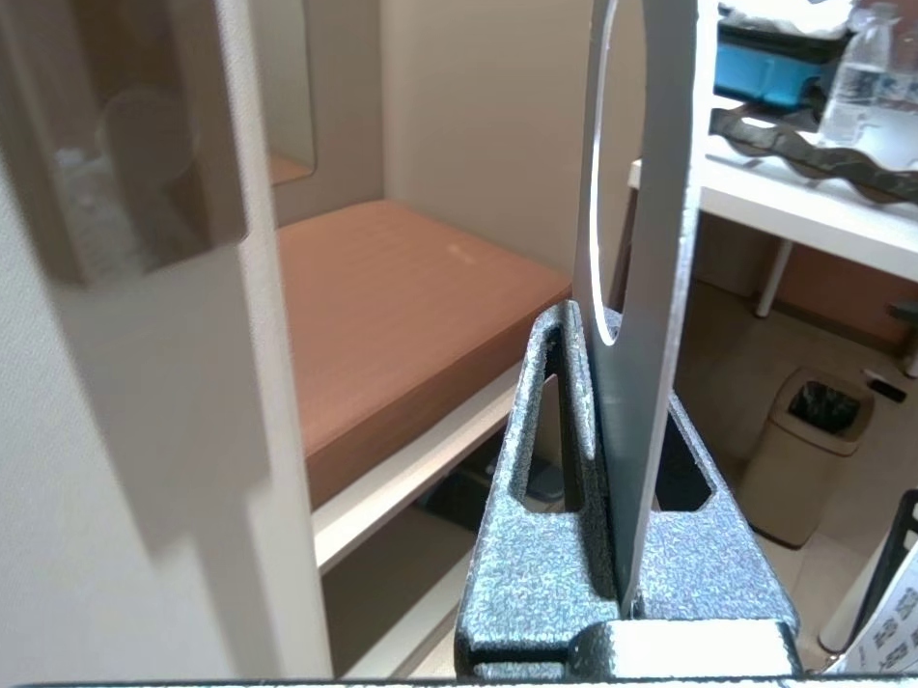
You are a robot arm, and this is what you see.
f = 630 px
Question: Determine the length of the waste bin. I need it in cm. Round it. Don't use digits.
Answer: thirty-four centimetres

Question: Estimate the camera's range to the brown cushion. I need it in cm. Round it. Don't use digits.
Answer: eighty-six centimetres

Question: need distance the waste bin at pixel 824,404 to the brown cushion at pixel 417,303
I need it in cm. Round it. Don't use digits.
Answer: eighty-three centimetres

